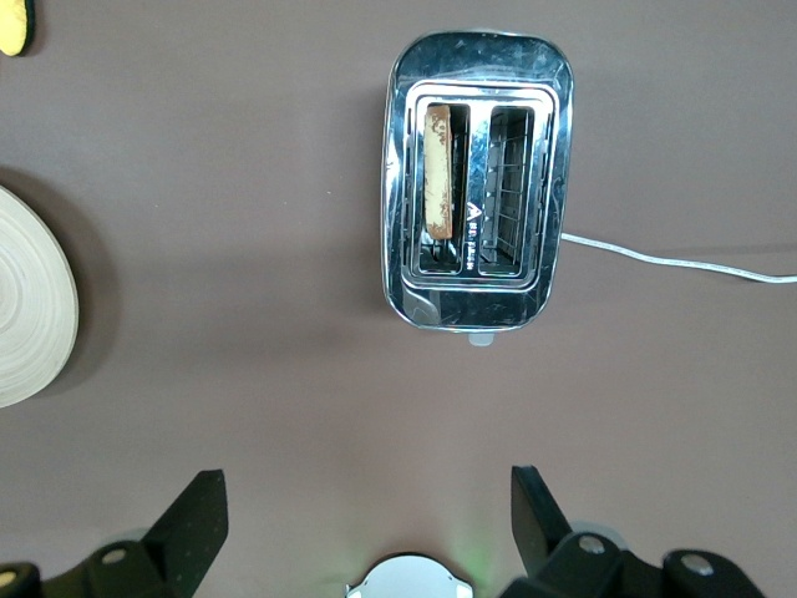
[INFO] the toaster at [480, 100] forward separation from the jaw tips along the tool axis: 9.5in
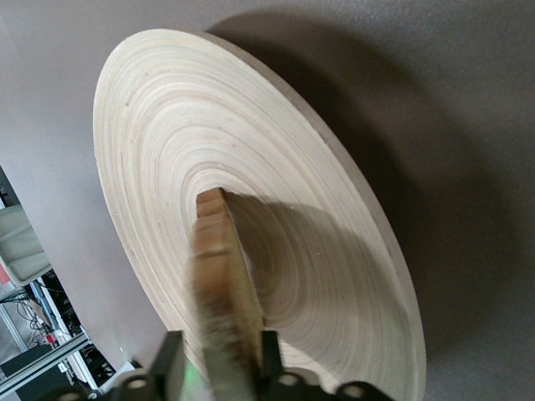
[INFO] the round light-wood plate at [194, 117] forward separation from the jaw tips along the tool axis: 3.2in
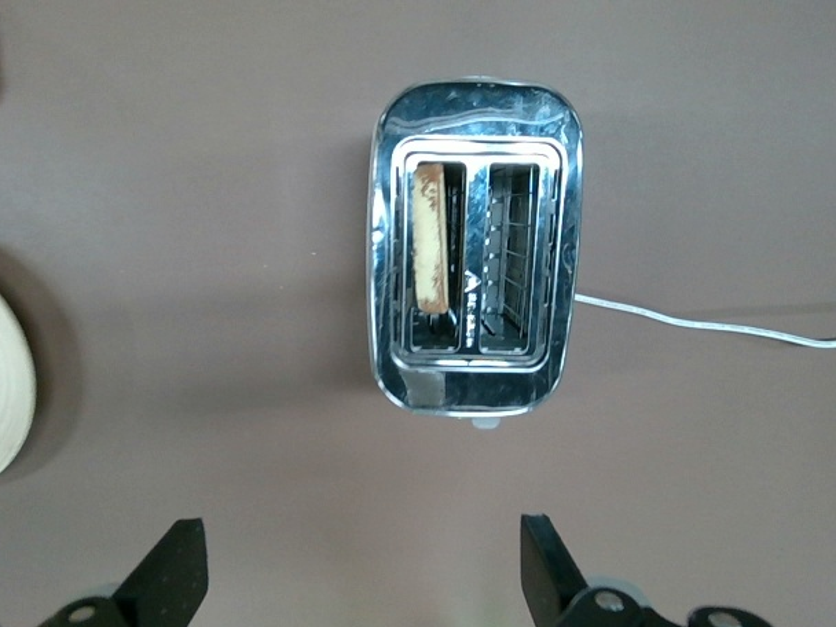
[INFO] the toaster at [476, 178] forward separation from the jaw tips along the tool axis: 9.2in
